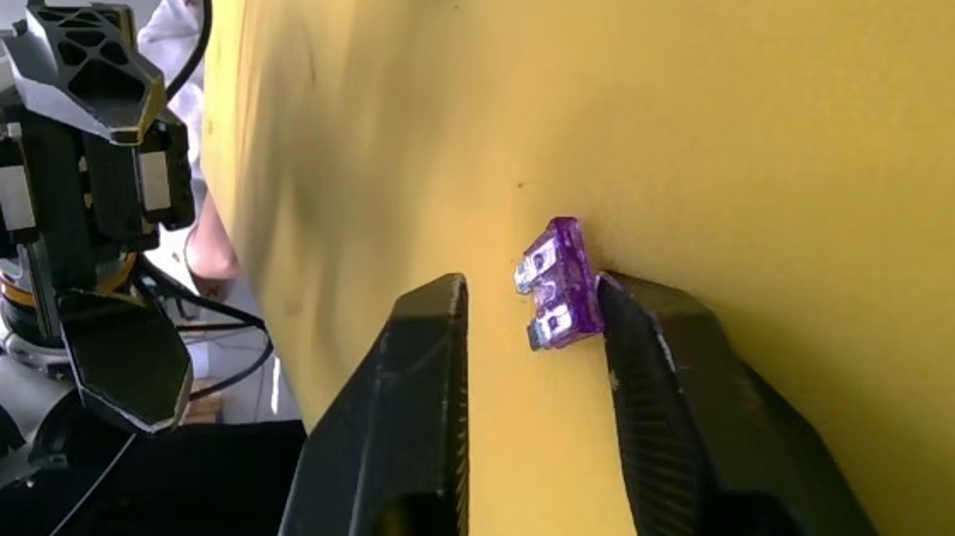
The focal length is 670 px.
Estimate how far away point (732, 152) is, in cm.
7.8
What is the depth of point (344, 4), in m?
0.201
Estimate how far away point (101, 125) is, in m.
0.140
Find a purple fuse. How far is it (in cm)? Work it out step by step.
Pixel: (557, 282)
Edges: (545, 231), (571, 342)
Apparent span = √((571 − 545)² + (342 − 231)²) = 114 px
Real span ≈ 1.8 cm
Depth = focal length × real span / apparent span = 670 × 1.8 / 114 = 10.6 cm
